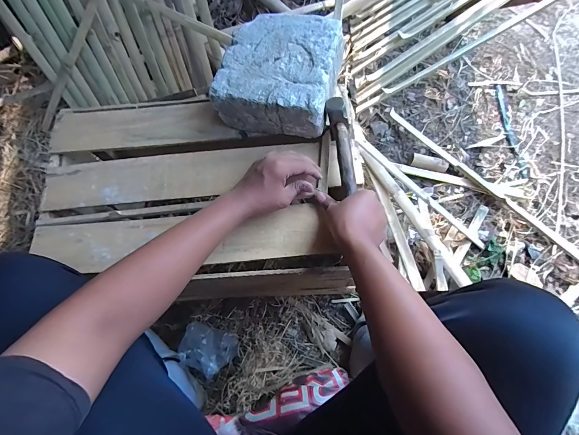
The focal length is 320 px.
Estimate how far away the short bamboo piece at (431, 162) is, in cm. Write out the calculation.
Edge pixels: (408, 158), (449, 167)
True span ≈ 12.1 cm
Span in pixels = sqrt((449 - 408)^2 + (167 - 158)^2) = 42 px
Distance from the camera = focal length * true span / span in pixels = 320 * 12.1 / 42 = 92.2 cm
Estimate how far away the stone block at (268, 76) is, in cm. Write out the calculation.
Edge pixels: (210, 83), (336, 82)
True span ≈ 22.6 cm
Span in pixels = sqrt((336 - 210)^2 + (83 - 82)^2) = 126 px
Distance from the camera = focal length * true span / span in pixels = 320 * 22.6 / 126 = 57.4 cm
